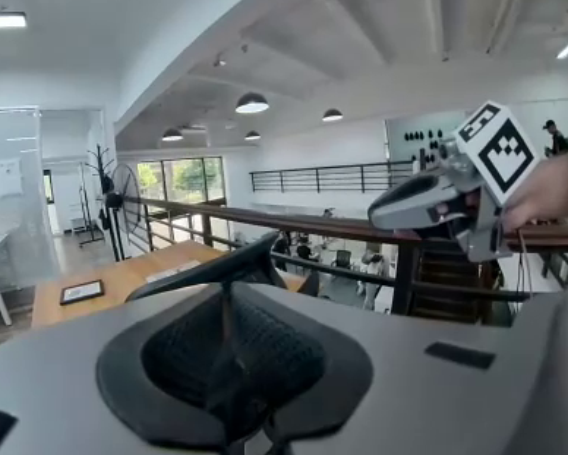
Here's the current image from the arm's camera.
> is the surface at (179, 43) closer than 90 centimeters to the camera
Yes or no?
No
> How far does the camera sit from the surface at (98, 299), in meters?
0.725 meters
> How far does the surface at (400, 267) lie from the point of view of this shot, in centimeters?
84.5 centimeters
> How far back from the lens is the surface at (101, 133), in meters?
2.119 meters
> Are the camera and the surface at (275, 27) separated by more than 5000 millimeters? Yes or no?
No
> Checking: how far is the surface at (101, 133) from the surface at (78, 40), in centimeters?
142.7 centimeters
